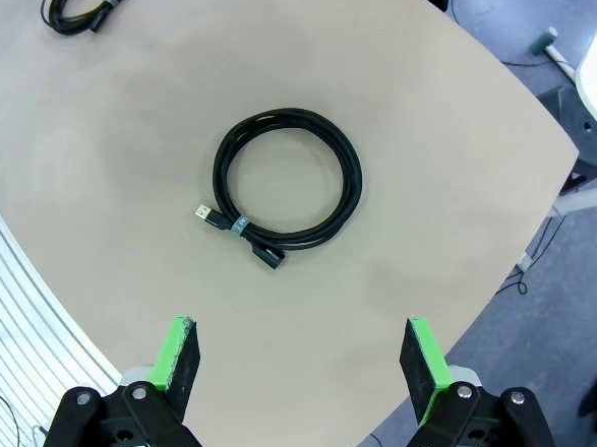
- Please identify which of point (71, 132) and point (552, 396) is nearest the camera. Reply in plain English.
- It looks like point (71, 132) is nearer.
- please estimate depth for point (465, 146)
Use cm. No need to be exact. Reply in plain English.
- Point (465, 146) sits about 39 cm away.
- Looking at this photo, what's the depth of point (301, 305)? Use cm. No need to be exact. Reply in plain English.
- I'd estimate 37 cm.
- Please compute the straight-line distance between point (465, 146) and point (81, 366). Use cm. No need to be exact. Reply in plain English.
- approx 64 cm
- What distance is point (44, 436) from the camera at? Use cm. No need to be exact. Reply in plain English.
- Its depth is about 43 cm.
- what is distance of point (455, 257) to the camera
Use cm. No need to be exact. Reply in plain English.
- Roughly 38 cm.
